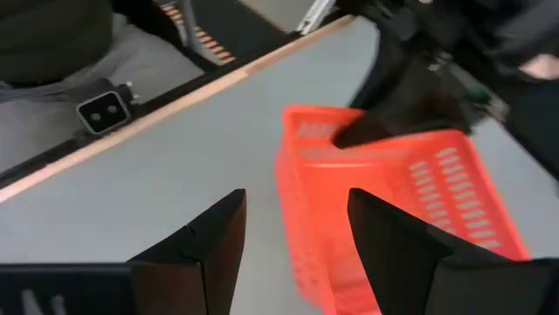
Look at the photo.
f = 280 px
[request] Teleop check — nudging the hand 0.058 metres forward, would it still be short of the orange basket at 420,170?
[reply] yes
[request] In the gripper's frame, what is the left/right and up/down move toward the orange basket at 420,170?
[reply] Move the gripper 122 millimetres to the right and 44 millimetres down.
